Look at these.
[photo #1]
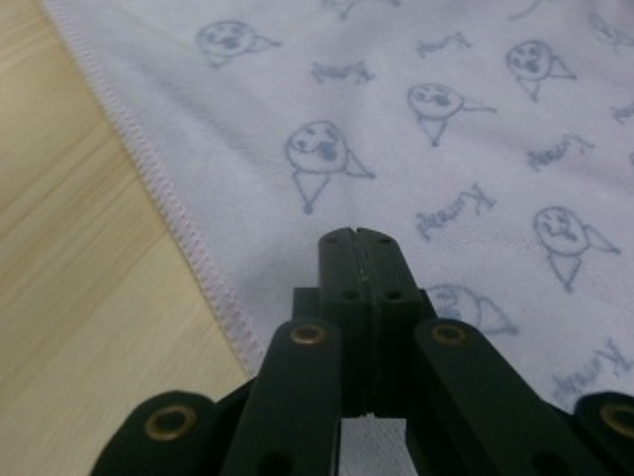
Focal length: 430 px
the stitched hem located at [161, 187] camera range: 4.5 inches
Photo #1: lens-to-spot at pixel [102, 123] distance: 5.2 inches
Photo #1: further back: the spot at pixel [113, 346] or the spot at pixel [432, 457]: the spot at pixel [113, 346]
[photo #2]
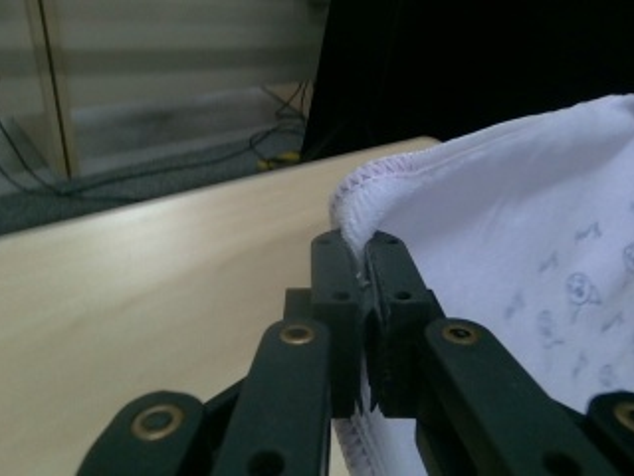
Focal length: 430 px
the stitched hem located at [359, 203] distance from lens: 5.0 inches
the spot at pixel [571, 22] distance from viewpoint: 36.7 inches
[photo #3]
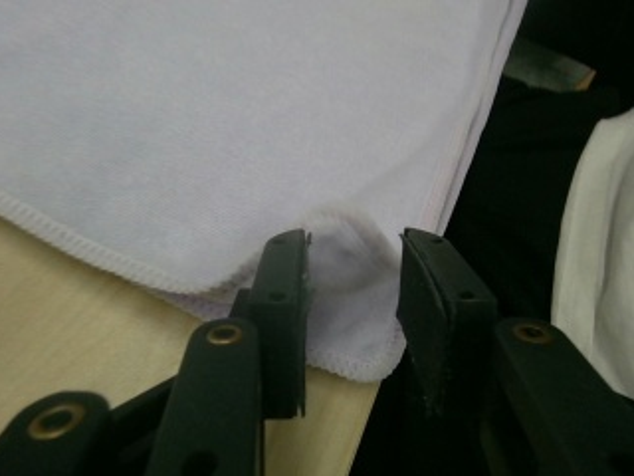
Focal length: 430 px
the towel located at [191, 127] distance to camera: 6.7 inches
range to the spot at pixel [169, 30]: 7.5 inches
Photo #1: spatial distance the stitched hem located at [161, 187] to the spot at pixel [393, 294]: 2.7 inches
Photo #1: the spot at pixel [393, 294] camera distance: 3.1 inches
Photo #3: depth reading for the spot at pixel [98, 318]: 5.6 inches
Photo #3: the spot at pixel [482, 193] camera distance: 9.5 inches
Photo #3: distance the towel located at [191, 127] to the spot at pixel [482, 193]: 6.4 inches
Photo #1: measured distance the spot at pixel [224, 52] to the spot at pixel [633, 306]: 6.4 inches
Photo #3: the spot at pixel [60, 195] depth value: 5.7 inches
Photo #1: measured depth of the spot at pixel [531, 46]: 7.6 inches
